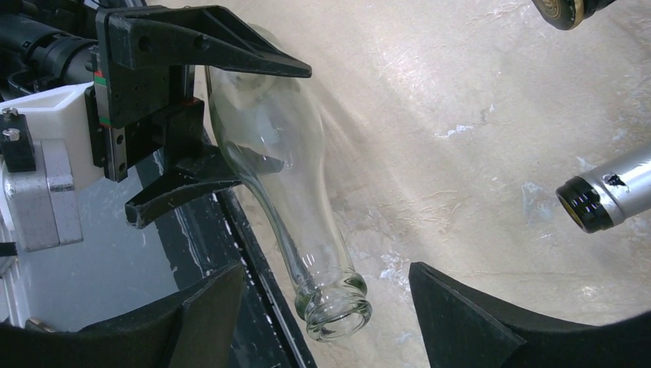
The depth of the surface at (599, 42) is 233 mm.
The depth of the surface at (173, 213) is 428 mm.
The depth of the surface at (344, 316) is 172 mm.
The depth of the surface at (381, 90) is 309 mm.
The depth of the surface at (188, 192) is 242 mm.
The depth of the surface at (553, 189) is 241 mm.
